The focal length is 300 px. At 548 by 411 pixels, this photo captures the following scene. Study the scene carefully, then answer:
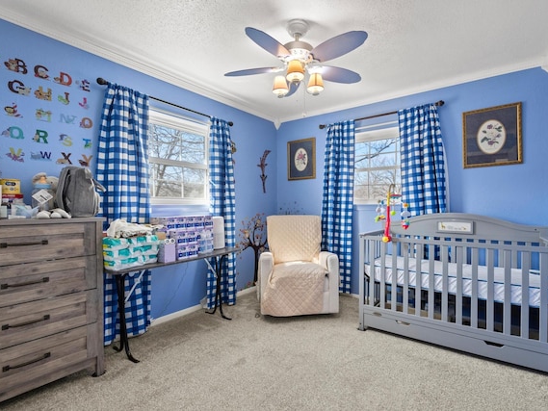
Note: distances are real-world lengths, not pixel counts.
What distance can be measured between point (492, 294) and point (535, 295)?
0.80 feet

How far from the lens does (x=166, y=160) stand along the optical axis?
3.00 meters

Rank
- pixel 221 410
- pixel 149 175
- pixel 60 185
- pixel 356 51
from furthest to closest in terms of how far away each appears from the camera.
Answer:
pixel 149 175 > pixel 356 51 > pixel 60 185 > pixel 221 410

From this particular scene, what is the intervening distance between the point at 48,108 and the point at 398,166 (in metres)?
3.21

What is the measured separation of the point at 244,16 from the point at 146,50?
95 cm

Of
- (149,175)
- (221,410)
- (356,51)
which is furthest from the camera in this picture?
(149,175)

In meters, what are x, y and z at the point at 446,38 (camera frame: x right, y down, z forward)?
(1.27, -1.23, 2.17)

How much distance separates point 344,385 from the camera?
181 cm

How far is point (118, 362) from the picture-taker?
2.17 meters

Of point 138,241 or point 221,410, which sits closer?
point 221,410

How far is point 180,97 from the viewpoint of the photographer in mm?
3038

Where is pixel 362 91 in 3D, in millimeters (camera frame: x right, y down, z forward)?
(969, -1237, 3241)

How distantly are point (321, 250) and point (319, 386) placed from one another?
1.99m

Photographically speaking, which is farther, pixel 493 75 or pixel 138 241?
pixel 493 75

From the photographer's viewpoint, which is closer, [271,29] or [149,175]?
[271,29]

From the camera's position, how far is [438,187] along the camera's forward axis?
9.39ft

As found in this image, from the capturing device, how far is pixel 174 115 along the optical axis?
2.99 meters

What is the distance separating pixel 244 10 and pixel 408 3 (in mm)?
1013

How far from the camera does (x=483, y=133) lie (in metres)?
2.72

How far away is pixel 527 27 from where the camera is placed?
201 centimetres

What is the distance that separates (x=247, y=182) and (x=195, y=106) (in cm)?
110

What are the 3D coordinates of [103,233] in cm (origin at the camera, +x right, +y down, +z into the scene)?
(-115, 19, 210)

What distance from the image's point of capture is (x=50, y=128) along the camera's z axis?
2.21 meters
